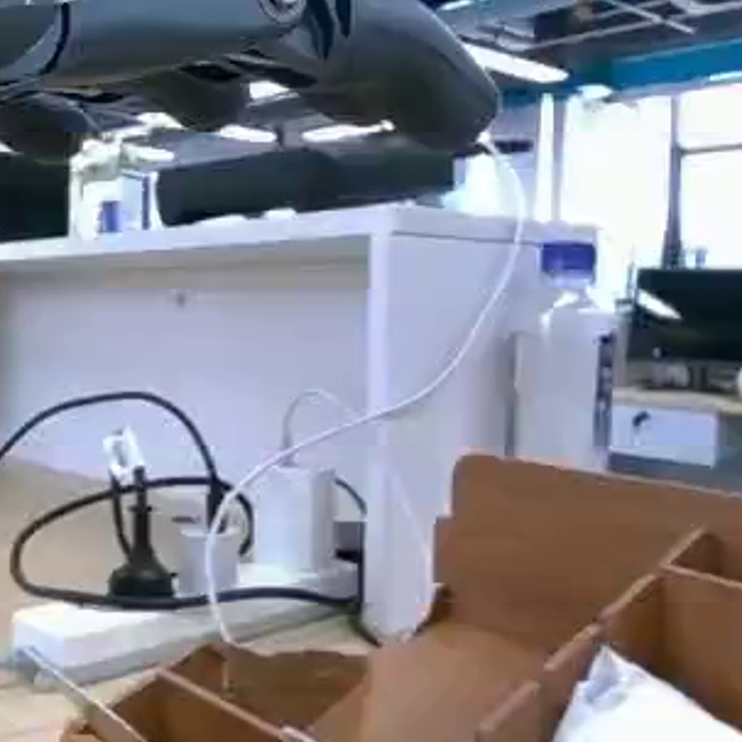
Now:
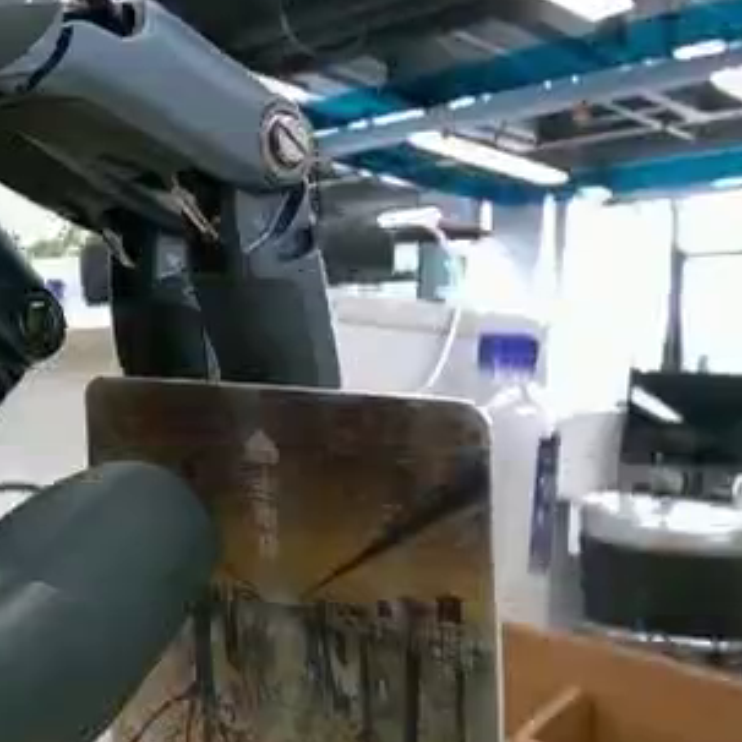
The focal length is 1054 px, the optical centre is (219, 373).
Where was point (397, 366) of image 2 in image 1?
[463, 273]
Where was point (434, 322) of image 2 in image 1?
[497, 232]
